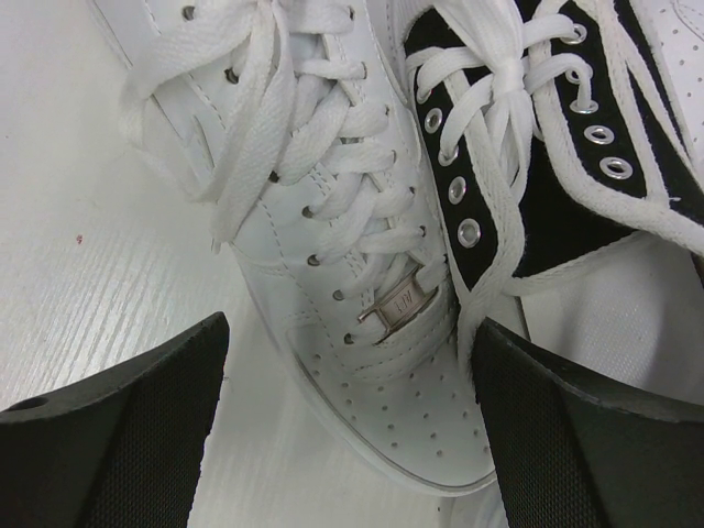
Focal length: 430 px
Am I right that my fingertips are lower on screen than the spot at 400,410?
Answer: No
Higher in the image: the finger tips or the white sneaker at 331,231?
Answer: The white sneaker at 331,231
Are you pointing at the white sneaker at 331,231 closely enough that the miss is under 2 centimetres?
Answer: No
